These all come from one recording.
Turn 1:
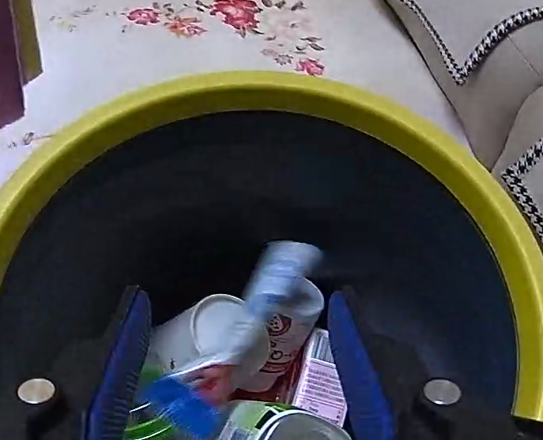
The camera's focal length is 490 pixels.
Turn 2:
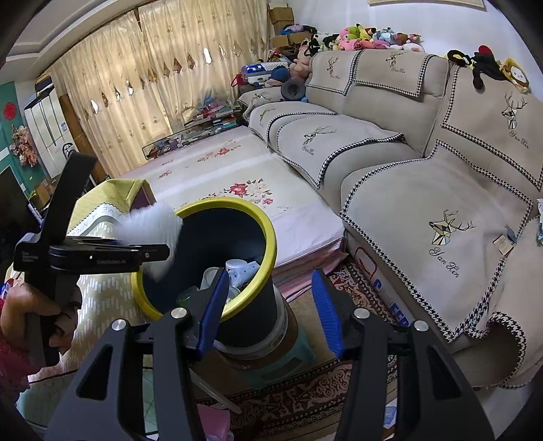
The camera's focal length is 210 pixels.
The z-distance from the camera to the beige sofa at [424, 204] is fifty-one centimetres.
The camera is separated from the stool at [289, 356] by forty-seven centimetres.
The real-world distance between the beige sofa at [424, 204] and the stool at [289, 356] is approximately fifty-nine centimetres.
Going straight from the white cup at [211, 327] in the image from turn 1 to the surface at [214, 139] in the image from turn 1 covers eleven centimetres.
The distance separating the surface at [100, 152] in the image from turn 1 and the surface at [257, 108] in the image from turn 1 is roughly seven centimetres.
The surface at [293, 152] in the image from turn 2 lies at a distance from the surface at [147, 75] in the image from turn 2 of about two hundred thirty-two centimetres.
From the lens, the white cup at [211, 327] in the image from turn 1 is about twenty-seven centimetres away.
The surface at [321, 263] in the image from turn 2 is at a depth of eighty-eight centimetres.
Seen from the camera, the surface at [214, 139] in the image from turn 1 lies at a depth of twenty-three centimetres.
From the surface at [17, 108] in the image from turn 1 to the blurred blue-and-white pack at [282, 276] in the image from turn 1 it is thirty-eight centimetres.
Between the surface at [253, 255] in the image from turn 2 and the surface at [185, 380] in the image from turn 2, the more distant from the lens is the surface at [253, 255] in the image from turn 2.
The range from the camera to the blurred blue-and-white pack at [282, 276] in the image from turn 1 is twenty-nine centimetres.
